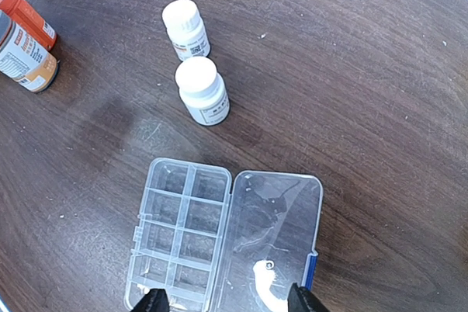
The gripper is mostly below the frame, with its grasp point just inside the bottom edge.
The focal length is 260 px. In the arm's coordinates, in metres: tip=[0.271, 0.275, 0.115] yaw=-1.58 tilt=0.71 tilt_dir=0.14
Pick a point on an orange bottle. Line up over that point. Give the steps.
Orange bottle: at (44, 33)
Going straight down, the gripper lands at: (244, 269)
Gap right in the picture ~ -0.242 m
Gap up in the picture ~ 0.262 m
Picture right, in the arm's axes = (cos(yaw), sin(yaw)) = (cos(-1.58), sin(-1.58)) = (-0.009, -1.000)
Picture up, in the arm's axes = (-sin(yaw), cos(yaw)) = (1.000, -0.009)
Move = gap right * picture right + gap up * picture up = -0.242 * (-0.009, -1.000) + 0.262 * (1.000, -0.009) = (0.264, 0.240) m
New position = tip + move = (0.271, 0.275) + (0.264, 0.240) = (0.535, 0.515) m
Distance to move = sqrt(0.264**2 + 0.240**2) = 0.357 m
Lined up before moving (within 0.02 m)? 0.357 >= 0.02, so no
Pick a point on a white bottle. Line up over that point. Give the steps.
White bottle: at (182, 20)
Going straight down, the gripper lands at: (244, 269)
Gap right in the picture ~ -0.038 m
Gap up in the picture ~ 0.187 m
Picture right, in the arm's axes = (cos(yaw), sin(yaw)) = (cos(-1.58), sin(-1.58)) = (-0.009, -1.000)
Picture up, in the arm's axes = (-sin(yaw), cos(yaw)) = (1.000, -0.009)
Move = gap right * picture right + gap up * picture up = -0.038 * (-0.009, -1.000) + 0.187 * (1.000, -0.009) = (0.187, 0.036) m
New position = tip + move = (0.271, 0.275) + (0.187, 0.036) = (0.458, 0.311) m
Distance to move = sqrt(0.187**2 + 0.036**2) = 0.190 m
Lined up before moving (within 0.02 m)? 0.190 >= 0.02, so no
